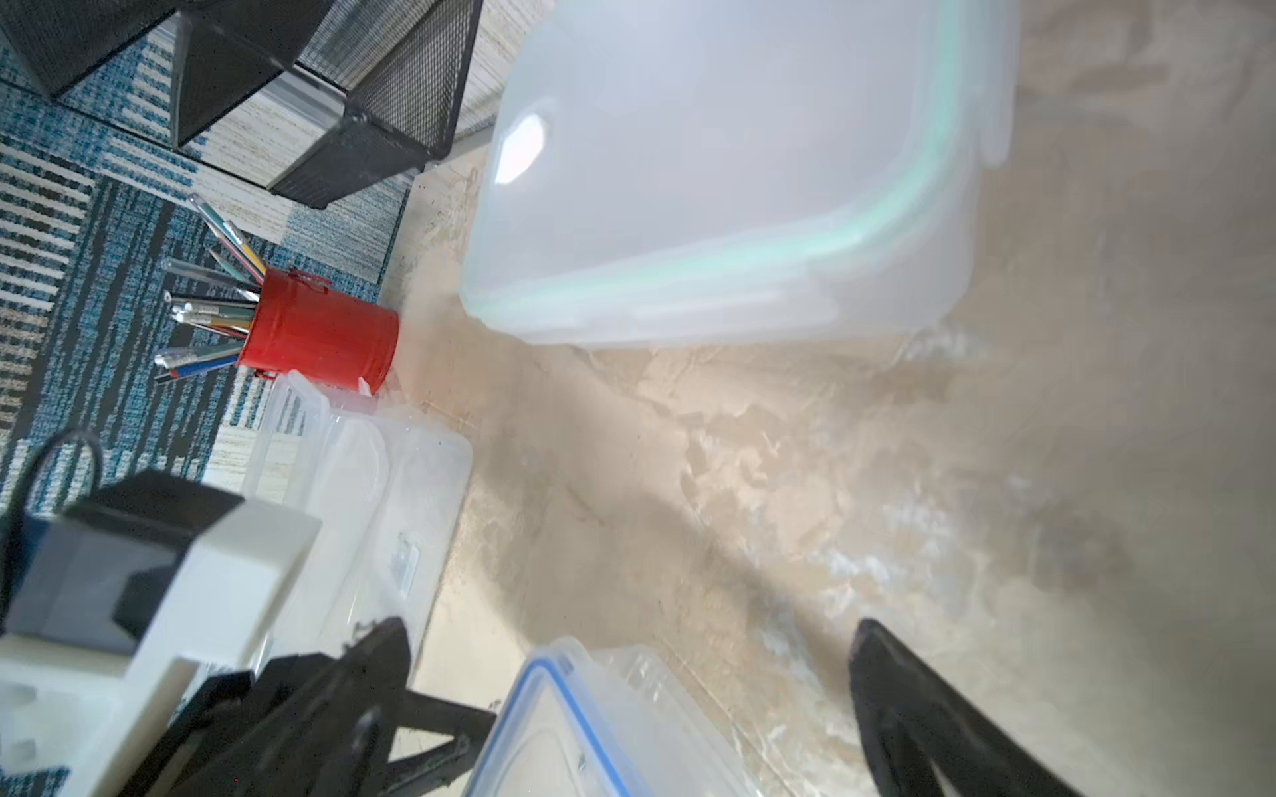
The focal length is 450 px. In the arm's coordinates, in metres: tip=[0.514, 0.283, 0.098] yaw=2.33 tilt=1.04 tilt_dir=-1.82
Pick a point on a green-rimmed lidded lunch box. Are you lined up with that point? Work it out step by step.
Green-rimmed lidded lunch box: at (724, 173)
Going straight down, the gripper lands at: (793, 623)
Error right in the image ≈ 0.029 m (measured in the arm's xy plane; from this camera angle, the point appears left of the landing spot)
Error up in the image ≈ 0.103 m
Image right, in the arm's axes = (cos(yaw), sin(yaw)) = (cos(2.33), sin(2.33)) = (-0.688, 0.725)
Image up, in the arm's axes = (-sin(yaw), cos(yaw)) = (-0.725, -0.688)
Move = error right · image right + error up · image up = 0.029 · (-0.688, 0.725) + 0.103 · (-0.725, -0.688) = (-0.095, -0.050) m
Goal = tip + move = (0.514, 0.283) + (-0.095, -0.050) = (0.419, 0.233) m
Length of the move = √((-0.095)² + (-0.050)²) = 0.107 m
Lined up (within 0.02 m)? 0.107 ≥ 0.02, so no
